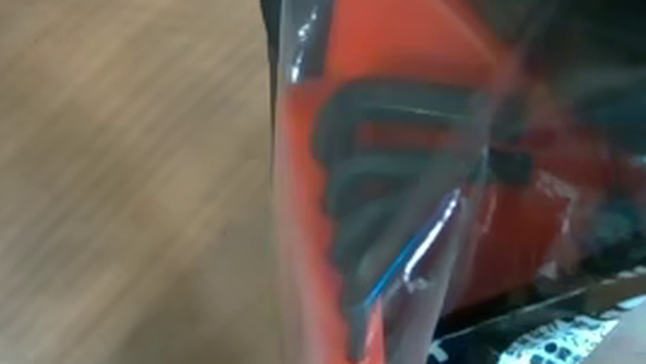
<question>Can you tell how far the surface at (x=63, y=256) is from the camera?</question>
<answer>about 5.5 inches</answer>
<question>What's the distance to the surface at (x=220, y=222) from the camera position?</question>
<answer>about 5.7 inches</answer>
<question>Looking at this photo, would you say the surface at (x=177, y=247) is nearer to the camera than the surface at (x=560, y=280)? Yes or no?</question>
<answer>no</answer>
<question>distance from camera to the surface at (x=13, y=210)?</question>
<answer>about 5.4 inches</answer>
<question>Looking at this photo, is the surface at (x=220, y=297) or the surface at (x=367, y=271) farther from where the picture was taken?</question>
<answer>the surface at (x=220, y=297)</answer>
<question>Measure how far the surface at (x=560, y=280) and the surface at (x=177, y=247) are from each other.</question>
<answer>about 2.9 inches</answer>
